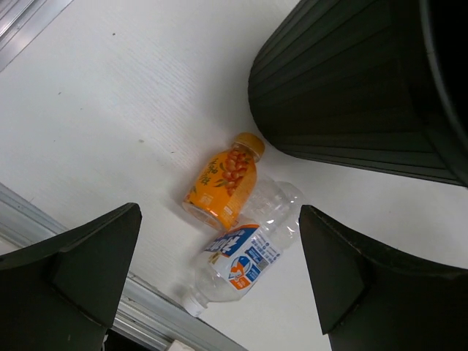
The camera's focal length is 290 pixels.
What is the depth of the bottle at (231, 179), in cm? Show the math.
Physical span ≈ 5.9 cm
Edge pixels: (207, 164), (250, 192)
Apparent span = √((250 - 207)² + (192 - 164)²) = 51 px
Depth = focal length × physical span / apparent span = 290 × 5.9 / 51 = 33.5 cm
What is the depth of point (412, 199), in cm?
47.7
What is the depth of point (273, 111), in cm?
31.9
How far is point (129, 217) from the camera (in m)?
0.135
